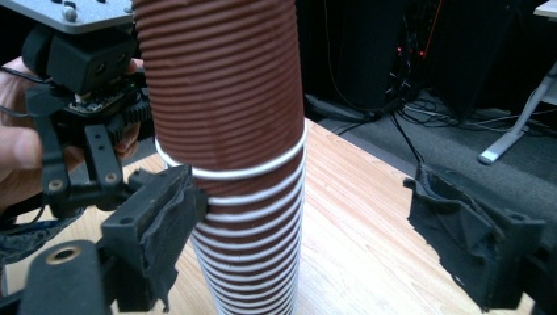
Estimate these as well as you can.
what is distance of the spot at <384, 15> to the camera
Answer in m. 1.464 m.
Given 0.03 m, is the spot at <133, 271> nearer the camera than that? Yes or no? No.
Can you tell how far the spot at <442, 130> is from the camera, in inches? 68.4 in.
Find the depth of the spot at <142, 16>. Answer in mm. 109 mm.
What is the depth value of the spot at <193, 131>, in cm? 12.6 cm.
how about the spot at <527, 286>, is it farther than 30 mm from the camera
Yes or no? Yes.
